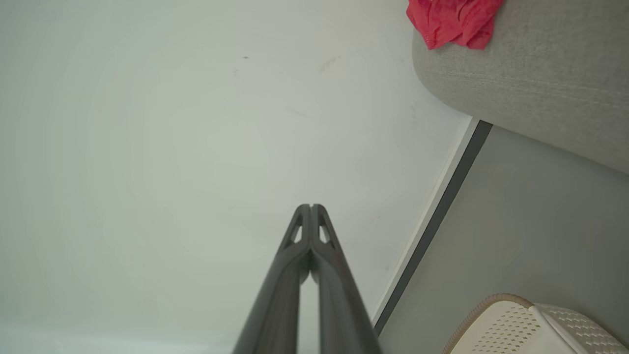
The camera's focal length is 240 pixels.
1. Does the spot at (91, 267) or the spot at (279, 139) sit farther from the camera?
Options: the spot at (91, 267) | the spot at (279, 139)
the spot at (91, 267)
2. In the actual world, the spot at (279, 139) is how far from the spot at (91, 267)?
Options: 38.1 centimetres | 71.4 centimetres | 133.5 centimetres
71.4 centimetres
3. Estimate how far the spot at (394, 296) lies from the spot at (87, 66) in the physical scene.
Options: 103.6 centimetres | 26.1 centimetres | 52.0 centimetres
103.6 centimetres
